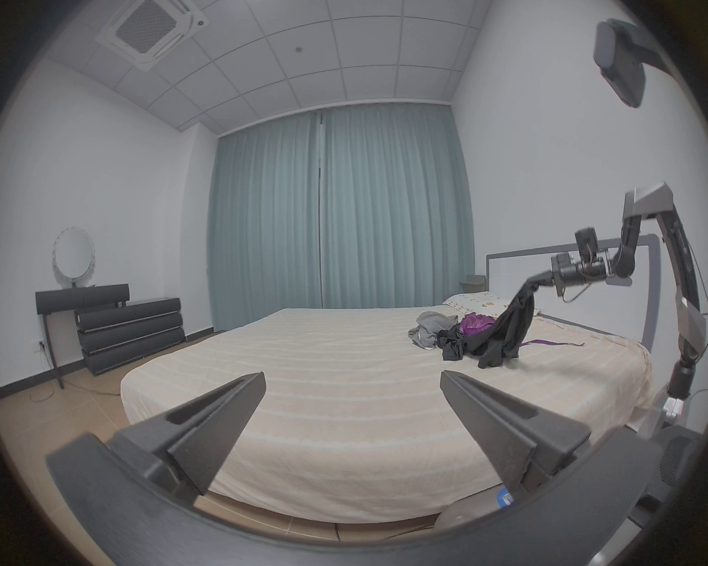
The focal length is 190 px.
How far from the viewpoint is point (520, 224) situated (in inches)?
43.76

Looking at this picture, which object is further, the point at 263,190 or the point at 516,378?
the point at 263,190

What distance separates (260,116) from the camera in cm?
192.5

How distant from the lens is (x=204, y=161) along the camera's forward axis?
6.337 ft

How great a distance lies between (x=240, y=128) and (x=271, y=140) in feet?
2.213

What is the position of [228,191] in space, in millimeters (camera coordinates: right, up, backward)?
(-1666, 1227, -2122)

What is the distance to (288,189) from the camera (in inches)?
79.80

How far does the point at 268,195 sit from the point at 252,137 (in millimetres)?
1030

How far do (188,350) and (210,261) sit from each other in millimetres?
2004

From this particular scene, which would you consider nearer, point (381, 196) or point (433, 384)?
point (433, 384)

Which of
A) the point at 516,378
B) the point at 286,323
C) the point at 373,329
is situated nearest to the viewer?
the point at 516,378

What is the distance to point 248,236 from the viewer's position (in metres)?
2.115

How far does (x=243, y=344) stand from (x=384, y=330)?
72.6 cm

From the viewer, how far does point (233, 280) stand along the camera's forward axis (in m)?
2.175

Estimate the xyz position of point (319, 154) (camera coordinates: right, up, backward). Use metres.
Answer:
(-0.392, 1.511, -1.967)

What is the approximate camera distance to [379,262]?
1981 millimetres

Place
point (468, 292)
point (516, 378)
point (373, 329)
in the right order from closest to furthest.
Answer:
point (516, 378) < point (373, 329) < point (468, 292)

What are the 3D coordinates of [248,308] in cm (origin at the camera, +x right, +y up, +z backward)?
(-129.9, -31.8, -217.7)

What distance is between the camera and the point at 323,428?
1.146 feet

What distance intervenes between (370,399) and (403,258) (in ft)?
5.515

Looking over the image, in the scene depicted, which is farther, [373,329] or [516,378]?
[373,329]

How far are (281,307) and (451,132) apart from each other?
9.672 feet

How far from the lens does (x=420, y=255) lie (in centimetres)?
193.9
